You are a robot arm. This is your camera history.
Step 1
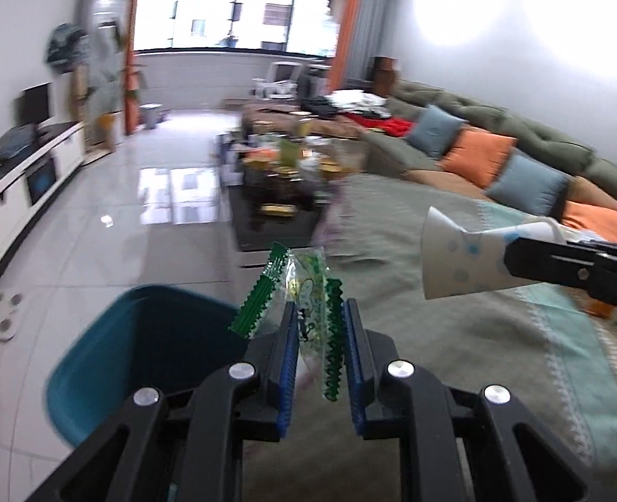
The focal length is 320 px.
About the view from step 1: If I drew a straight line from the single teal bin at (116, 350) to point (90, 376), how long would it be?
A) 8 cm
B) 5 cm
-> B)
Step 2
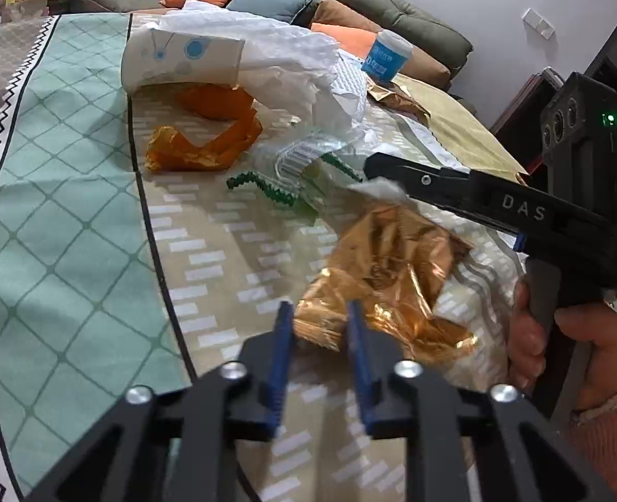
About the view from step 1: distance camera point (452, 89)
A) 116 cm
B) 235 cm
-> B)
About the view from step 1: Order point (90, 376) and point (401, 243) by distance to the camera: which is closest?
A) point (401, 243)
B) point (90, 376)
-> B)
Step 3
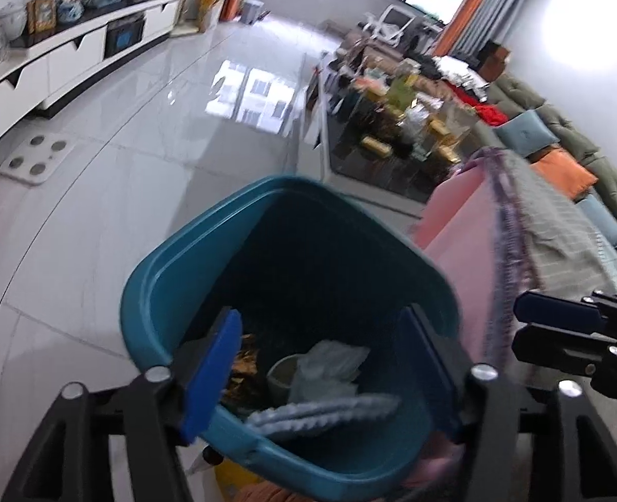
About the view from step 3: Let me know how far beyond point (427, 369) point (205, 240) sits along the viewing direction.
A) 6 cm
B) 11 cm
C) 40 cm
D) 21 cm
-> B)
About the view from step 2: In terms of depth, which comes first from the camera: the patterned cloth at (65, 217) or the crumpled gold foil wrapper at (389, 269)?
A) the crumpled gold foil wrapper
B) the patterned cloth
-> B)
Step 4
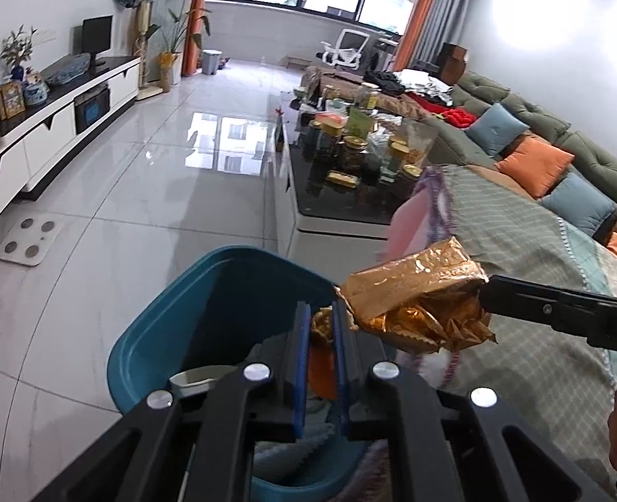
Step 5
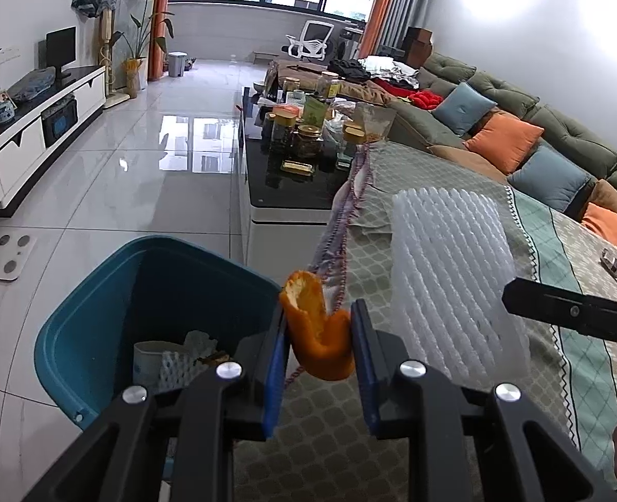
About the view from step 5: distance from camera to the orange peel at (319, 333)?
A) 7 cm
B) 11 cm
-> B)
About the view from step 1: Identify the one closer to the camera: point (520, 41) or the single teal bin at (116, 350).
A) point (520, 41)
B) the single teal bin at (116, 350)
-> B)
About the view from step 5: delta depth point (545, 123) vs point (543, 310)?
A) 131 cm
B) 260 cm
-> A)
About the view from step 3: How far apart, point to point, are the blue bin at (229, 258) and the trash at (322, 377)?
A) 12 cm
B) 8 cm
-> A)
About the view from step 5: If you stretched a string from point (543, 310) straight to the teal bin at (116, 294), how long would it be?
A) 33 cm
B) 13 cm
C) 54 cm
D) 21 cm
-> A)
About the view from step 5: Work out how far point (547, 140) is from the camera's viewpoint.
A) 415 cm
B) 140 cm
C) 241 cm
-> B)
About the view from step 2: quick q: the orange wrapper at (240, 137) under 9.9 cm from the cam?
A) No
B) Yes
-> A)
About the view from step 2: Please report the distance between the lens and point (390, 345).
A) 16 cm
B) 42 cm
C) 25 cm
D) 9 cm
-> D)
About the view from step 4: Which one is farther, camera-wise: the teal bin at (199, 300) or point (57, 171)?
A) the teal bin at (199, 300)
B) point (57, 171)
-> B)
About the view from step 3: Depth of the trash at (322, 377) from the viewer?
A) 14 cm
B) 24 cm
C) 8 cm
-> B)
